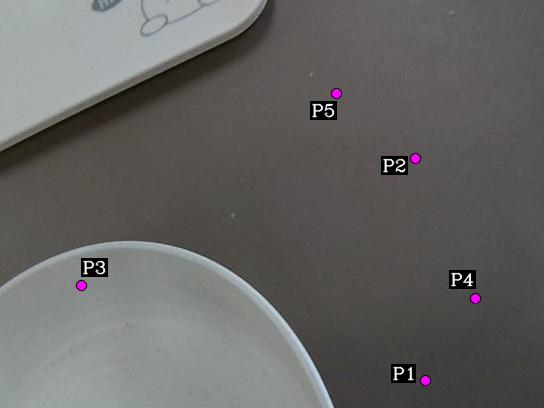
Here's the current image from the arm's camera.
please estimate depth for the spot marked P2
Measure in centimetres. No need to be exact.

26

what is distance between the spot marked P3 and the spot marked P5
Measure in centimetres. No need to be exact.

16

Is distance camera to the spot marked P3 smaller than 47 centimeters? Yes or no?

yes

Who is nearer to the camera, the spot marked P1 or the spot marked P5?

spot marked P1

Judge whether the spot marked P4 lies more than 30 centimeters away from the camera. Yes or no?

no

